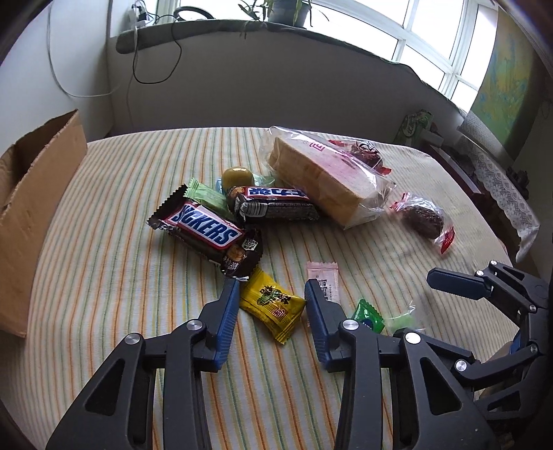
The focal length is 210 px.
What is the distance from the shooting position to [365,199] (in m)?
0.143

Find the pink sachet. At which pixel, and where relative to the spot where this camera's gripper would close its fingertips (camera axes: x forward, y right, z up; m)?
(323, 277), offset (0.005, 0.034, 0.003)

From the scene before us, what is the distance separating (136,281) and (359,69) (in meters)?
0.789

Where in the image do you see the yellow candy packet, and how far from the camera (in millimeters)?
(273, 305), 113 millimeters

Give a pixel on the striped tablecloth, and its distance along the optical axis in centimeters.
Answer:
(104, 260), 11.6 centimeters

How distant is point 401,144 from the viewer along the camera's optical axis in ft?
2.439

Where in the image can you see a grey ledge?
(311, 35)

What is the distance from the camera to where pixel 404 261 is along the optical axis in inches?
6.38

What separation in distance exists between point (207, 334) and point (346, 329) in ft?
0.180

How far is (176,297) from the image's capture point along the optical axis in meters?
0.114

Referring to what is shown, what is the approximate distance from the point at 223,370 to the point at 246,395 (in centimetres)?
1.8

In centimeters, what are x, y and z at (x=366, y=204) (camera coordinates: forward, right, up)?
(14.5, 6.9, 1.9)

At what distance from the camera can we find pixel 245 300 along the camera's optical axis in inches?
4.51

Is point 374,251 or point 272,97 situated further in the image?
point 272,97

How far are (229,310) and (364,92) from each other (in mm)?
797

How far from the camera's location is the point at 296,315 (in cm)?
11.5

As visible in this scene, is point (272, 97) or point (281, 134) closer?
point (281, 134)

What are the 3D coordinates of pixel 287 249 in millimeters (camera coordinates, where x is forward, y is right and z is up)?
(152, 11, -14)

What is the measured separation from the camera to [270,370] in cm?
9.6

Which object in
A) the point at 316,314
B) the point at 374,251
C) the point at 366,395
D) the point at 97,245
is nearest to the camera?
the point at 366,395

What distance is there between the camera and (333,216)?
6.35 inches
